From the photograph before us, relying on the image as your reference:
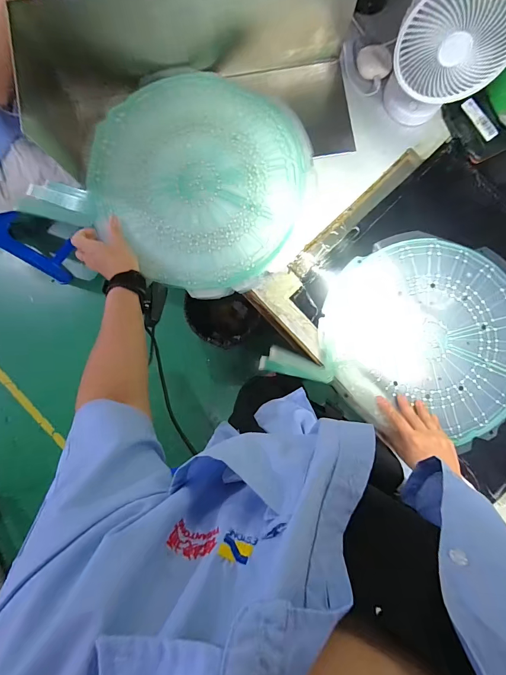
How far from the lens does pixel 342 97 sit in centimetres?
59.1

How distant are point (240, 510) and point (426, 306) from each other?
0.493 meters

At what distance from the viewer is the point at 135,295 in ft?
1.606

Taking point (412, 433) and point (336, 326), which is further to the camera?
point (336, 326)

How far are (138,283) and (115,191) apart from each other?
0.568 ft

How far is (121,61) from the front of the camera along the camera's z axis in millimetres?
514

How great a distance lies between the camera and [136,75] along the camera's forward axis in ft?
1.767

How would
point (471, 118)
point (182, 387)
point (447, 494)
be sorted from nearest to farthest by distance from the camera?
point (447, 494), point (471, 118), point (182, 387)

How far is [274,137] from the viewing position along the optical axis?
546 mm

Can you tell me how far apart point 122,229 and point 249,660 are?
0.561m

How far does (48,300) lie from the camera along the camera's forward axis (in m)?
1.389

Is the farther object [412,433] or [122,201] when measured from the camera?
[122,201]

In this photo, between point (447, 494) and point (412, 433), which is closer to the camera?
point (447, 494)

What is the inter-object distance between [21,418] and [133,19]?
1.430 meters

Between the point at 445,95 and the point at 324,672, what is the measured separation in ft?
2.199

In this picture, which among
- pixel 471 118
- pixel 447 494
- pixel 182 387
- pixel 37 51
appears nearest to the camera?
pixel 447 494

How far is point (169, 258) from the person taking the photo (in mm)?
556

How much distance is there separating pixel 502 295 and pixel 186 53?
65.5 centimetres

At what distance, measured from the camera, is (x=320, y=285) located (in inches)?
22.54

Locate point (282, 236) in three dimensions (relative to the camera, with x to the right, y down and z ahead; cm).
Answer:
(5.0, -17.1, 56.0)

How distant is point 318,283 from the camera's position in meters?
0.573

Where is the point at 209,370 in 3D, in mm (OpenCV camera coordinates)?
(-182, 138, 1384)

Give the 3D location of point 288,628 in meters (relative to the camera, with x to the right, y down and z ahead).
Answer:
(0.016, 0.132, 0.150)
